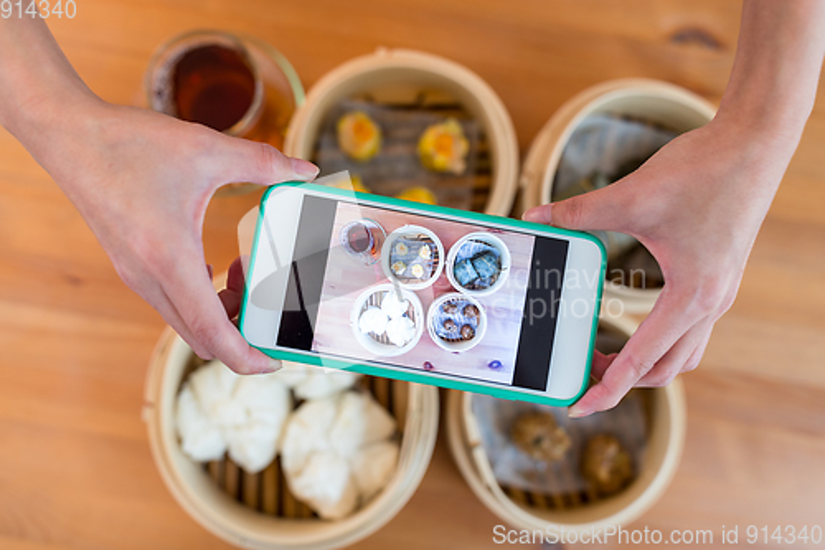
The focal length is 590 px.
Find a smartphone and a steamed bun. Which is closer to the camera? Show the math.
Smartphone: pixel (424, 294), depth ≈ 27.6 cm
Steamed bun: pixel (339, 451), depth ≈ 35.0 cm
Compare the depths: 27.6 < 35.0
Answer: smartphone
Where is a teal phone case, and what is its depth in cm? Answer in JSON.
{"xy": [423, 374], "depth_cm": 26.9}
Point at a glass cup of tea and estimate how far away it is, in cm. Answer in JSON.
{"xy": [207, 81], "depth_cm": 36.1}
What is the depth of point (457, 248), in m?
0.27
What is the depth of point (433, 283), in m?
0.27
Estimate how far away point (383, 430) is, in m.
0.36
